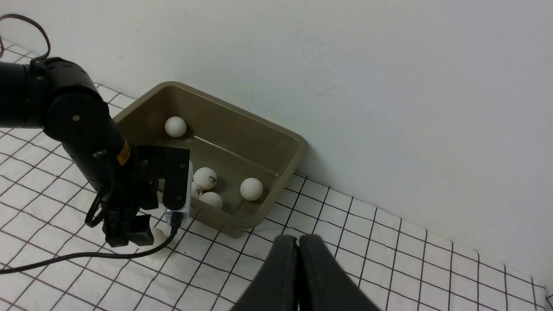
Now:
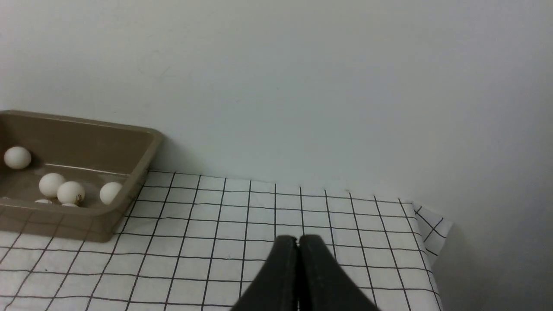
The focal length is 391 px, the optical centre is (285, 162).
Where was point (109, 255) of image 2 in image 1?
[238, 253]
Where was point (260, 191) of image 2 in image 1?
[384, 224]
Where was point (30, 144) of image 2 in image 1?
[188, 116]
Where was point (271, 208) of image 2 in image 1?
[392, 248]
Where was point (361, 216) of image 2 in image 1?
[485, 288]
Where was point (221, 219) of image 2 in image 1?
[341, 246]
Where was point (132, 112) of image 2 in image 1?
[286, 115]
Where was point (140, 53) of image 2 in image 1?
[313, 69]
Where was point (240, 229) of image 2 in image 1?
[357, 263]
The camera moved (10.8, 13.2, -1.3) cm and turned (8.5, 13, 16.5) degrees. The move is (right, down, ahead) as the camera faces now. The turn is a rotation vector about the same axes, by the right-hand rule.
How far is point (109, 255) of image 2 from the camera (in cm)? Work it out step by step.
In image 1: (238, 253)
Lens distortion: small
Corrected for the turn = (238, 253) rotated by (-8.5, -13, -16.5) degrees = (180, 347)
Parallax in y = 347 − 255 = 92 px
Pixels from centre = 347 − 162 = 185 px
Depth = (focal length × move down − pixels from centre × move ahead) / parallax = (391 × 13.2 − 185 × (-1.3)) / 92 = (5161.2 − (-240.5)) / 92 = 5401.7 / 92 = 58.7 cm
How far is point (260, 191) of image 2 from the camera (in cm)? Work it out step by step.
In image 1: (384, 224)
Lens distortion: small
Corrected for the turn = (384, 224) rotated by (-8.5, -13, -16.5) degrees = (317, 263)
Parallax in y = 263 − 191 = 72 px
Pixels from centre = 263 − 162 = 101 px
Depth = (focal length × move down − pixels from centre × move ahead) / parallax = (391 × 13.2 − 101 × (-1.3)) / 72 = (5161.2 − (-131.3)) / 72 = 5292.5 / 72 = 73.5 cm
